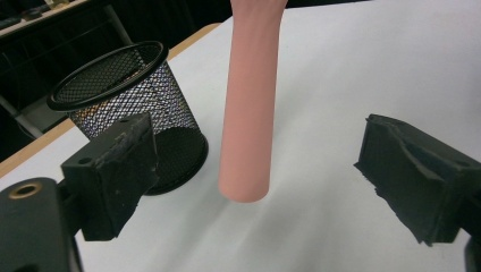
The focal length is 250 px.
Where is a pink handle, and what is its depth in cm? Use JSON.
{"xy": [246, 150], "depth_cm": 12.2}
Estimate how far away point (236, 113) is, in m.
0.119
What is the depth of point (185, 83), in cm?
35.8
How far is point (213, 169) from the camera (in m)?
0.216
